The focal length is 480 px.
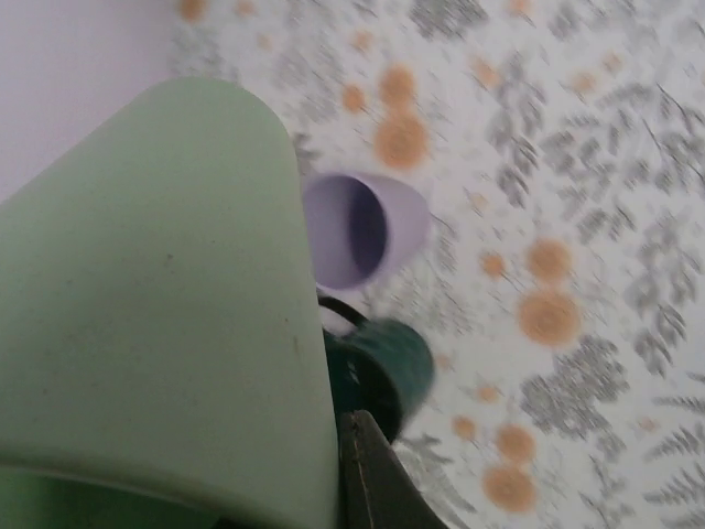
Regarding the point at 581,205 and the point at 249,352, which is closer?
the point at 249,352

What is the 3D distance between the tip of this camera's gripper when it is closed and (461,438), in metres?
0.339

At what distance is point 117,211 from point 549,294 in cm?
33.4

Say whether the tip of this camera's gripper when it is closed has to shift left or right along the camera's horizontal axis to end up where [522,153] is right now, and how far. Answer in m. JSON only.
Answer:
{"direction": "right", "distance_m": 0.124}

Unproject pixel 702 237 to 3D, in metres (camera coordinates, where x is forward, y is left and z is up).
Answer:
(0.304, -0.213, 0.017)

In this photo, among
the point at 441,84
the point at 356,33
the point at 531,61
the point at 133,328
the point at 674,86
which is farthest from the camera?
the point at 356,33

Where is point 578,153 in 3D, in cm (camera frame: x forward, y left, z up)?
(32.7, -15.0, 7.4)

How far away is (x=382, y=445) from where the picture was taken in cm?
7.5

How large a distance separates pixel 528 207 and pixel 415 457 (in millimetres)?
235

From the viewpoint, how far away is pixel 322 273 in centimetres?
32.0

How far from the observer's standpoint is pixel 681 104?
297 mm

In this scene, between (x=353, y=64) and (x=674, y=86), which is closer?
(x=674, y=86)

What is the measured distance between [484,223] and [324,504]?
32.5cm

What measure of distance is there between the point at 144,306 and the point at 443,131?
0.338 metres

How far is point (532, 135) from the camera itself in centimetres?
33.8

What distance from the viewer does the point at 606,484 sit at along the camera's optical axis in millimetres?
355

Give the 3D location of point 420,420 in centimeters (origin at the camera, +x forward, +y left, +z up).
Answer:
(41.7, -5.8, -13.5)

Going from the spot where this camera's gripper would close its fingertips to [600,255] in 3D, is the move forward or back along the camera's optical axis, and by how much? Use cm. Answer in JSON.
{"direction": "forward", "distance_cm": 23.6}

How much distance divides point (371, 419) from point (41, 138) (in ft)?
1.376

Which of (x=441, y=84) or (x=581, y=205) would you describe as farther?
(x=441, y=84)

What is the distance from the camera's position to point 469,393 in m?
0.391

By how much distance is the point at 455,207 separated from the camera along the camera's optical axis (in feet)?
1.218

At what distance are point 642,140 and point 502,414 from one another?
0.218 m

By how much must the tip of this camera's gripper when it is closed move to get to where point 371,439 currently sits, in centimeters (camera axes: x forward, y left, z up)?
(-1.8, -0.8, 0.6)

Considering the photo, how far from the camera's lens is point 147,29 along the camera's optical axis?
1.489 feet

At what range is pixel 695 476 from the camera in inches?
12.93

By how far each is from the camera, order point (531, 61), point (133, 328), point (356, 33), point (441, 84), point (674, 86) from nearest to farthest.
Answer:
point (133, 328)
point (674, 86)
point (531, 61)
point (441, 84)
point (356, 33)
